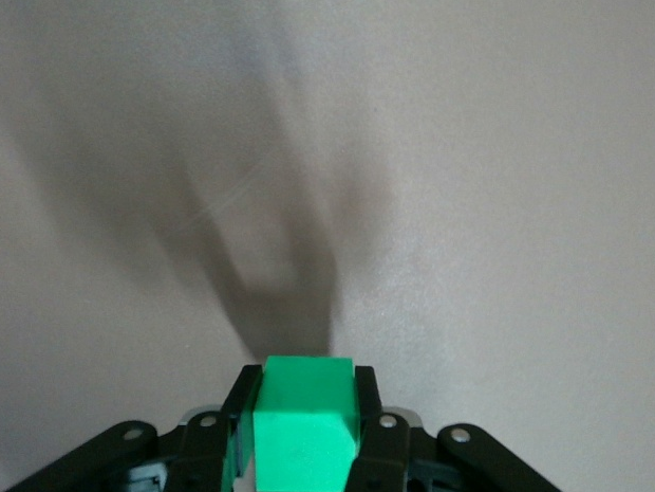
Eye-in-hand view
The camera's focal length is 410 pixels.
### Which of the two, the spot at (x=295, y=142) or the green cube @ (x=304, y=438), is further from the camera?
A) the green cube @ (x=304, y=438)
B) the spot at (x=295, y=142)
B

